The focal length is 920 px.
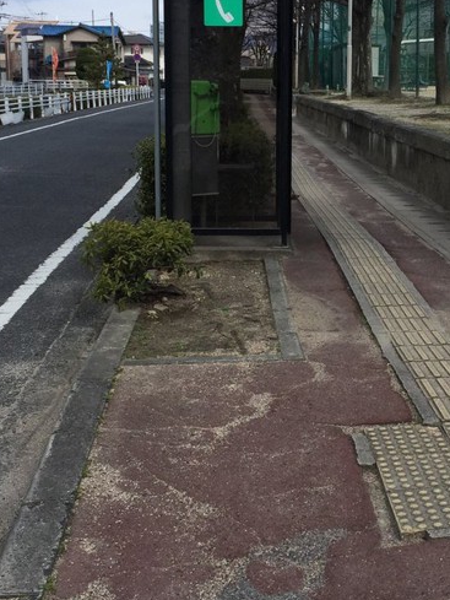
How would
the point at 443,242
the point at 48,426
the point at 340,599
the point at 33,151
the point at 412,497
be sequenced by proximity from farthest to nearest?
the point at 33,151, the point at 443,242, the point at 48,426, the point at 412,497, the point at 340,599

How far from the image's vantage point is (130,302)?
21.9ft

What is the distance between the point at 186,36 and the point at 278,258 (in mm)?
2170

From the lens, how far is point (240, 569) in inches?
129

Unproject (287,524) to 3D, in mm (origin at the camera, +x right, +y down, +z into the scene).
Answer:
(244, 865, 3561)

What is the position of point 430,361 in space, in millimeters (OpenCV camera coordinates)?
(1230, 366, 5402)

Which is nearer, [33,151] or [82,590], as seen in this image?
[82,590]

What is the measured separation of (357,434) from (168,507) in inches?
42.2

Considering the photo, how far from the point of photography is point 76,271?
843 centimetres

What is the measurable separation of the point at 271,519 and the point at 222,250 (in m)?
5.29

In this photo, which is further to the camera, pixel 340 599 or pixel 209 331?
pixel 209 331

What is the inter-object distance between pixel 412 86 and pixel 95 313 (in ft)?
129

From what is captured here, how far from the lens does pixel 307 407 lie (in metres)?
4.73

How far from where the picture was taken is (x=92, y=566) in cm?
332

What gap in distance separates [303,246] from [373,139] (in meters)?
9.66

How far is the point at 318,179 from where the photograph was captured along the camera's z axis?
1558 cm

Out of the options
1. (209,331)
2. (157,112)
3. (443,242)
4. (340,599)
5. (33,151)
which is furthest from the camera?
(33,151)

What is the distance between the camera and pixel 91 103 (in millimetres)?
56869

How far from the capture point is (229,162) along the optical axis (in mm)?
8783

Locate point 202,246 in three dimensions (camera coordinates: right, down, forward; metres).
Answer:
(-0.21, -0.52, 8.86)

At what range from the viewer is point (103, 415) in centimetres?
467

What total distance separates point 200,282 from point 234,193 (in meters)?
1.70
